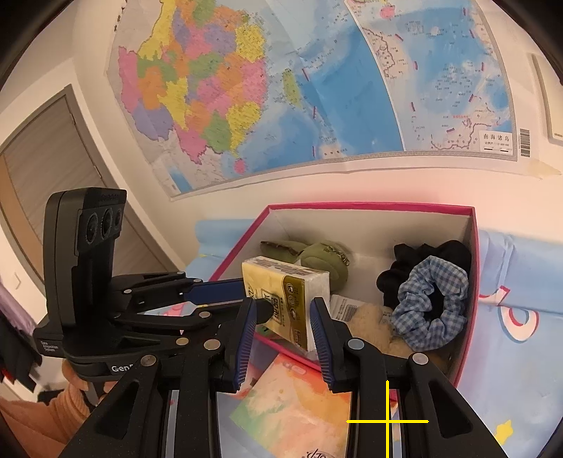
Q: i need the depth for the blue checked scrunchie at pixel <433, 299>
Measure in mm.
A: 153 mm.
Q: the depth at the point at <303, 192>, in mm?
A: 323 mm.
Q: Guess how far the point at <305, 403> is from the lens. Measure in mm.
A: 142 mm.
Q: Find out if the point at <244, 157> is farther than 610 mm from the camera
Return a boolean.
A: False
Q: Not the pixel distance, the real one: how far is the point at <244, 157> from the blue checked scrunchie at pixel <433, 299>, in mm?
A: 335 mm.
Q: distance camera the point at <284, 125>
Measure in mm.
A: 250 mm.
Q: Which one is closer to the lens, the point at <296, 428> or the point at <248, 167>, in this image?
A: The point at <296, 428>.
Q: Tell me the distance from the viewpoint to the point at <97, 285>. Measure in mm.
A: 103 mm.
